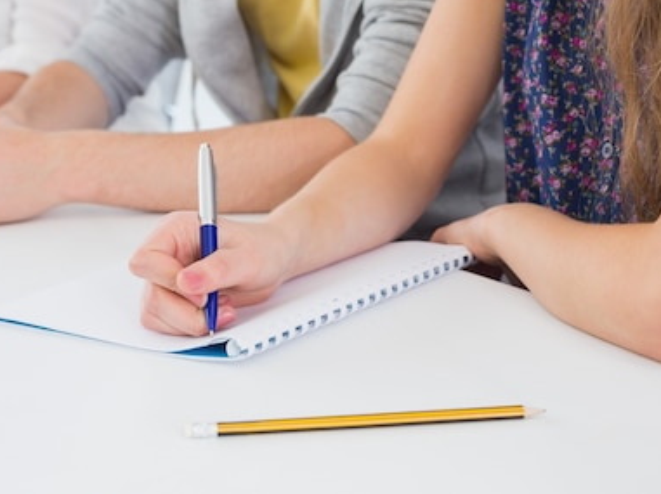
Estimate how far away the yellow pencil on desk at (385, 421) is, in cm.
85.7
